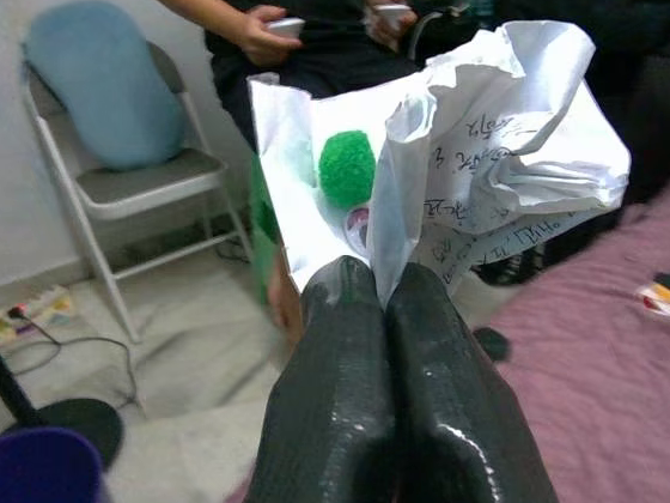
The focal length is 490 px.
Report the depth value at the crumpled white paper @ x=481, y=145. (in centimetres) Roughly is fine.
About 11 centimetres from the camera.
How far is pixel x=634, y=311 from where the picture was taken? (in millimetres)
The depth is 607 millimetres.
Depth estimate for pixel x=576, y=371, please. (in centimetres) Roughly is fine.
Depth: 53 centimetres.
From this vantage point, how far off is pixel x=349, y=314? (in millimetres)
70 millimetres, roughly.
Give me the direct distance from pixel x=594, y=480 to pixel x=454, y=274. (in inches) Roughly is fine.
Somewhere around 16 inches.
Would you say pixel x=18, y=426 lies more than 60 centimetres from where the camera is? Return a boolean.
true
